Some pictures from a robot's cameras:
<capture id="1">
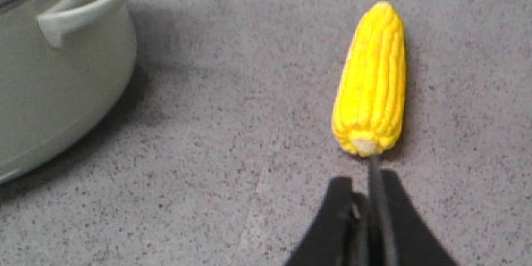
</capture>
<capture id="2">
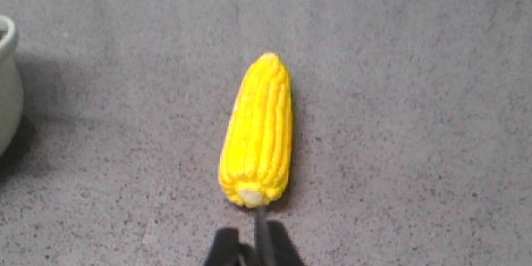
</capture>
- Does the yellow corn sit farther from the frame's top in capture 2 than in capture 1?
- Yes
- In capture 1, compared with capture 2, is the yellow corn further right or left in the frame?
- Right
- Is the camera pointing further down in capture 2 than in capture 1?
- No
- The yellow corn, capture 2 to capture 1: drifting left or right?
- Right
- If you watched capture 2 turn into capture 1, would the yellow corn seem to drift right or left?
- Right
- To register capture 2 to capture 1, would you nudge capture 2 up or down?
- Up
